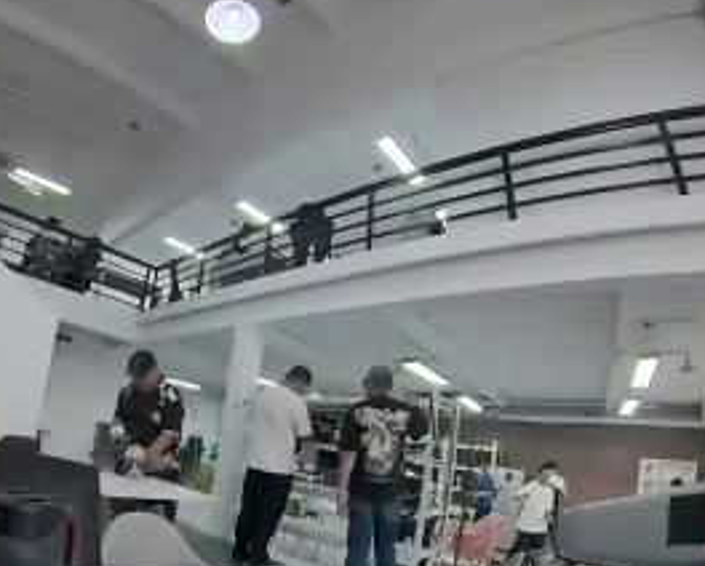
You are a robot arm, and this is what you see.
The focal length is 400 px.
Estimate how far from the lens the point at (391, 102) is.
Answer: 177.3 inches
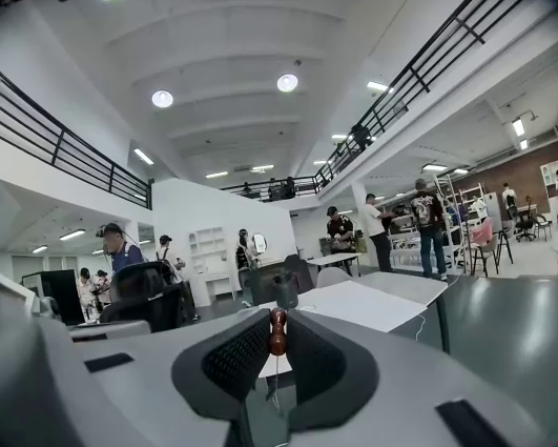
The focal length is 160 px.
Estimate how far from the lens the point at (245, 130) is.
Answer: 216.6 inches
